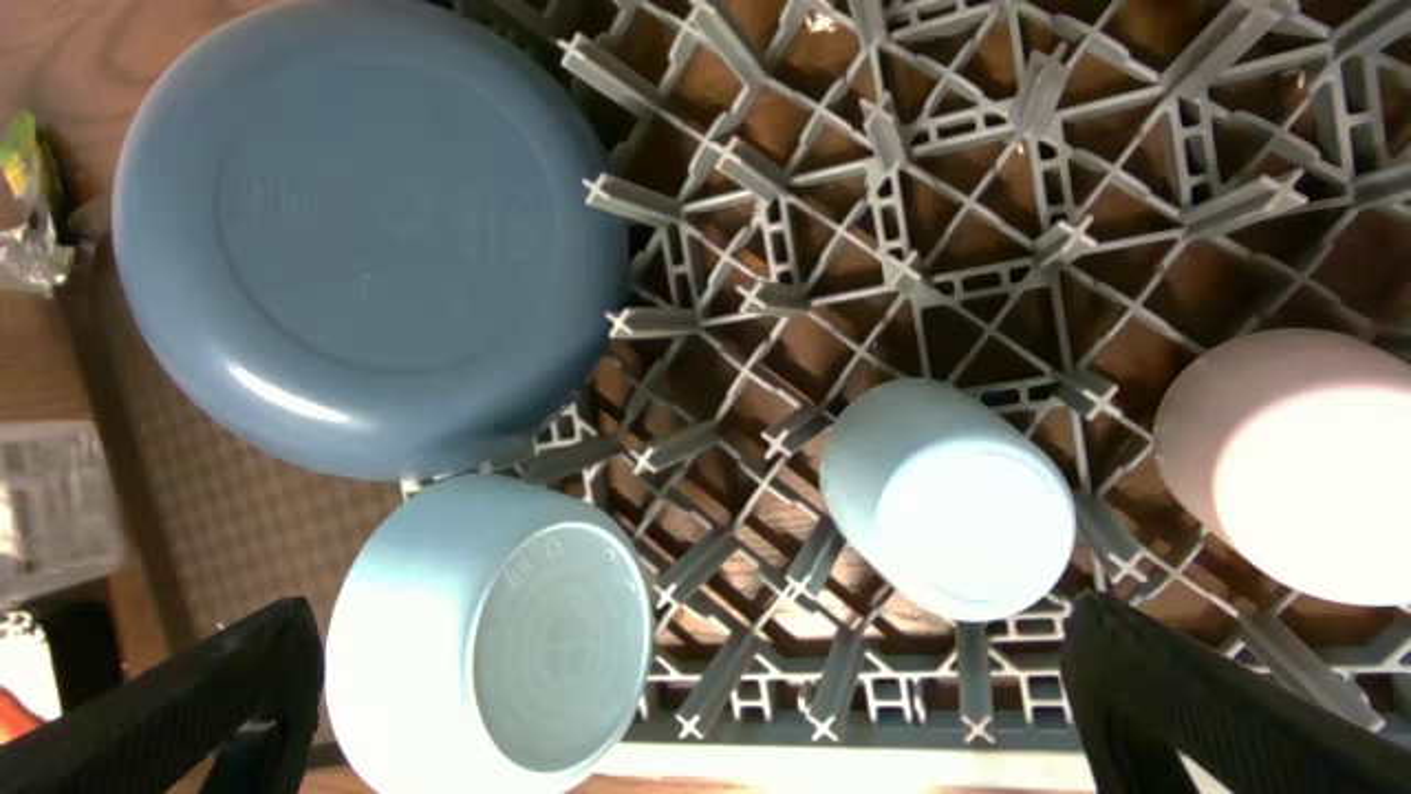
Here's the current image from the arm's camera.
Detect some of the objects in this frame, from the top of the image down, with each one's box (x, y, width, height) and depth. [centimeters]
gray dish rack: [485, 0, 926, 752]; 29.1 cm
pink cup: [1155, 329, 256, 278]; 17.8 cm
light blue cup: [820, 379, 256, 243]; 20.6 cm
clear plastic container: [0, 421, 123, 186]; 47.7 cm
light blue cup: [326, 476, 327, 318]; 22.4 cm

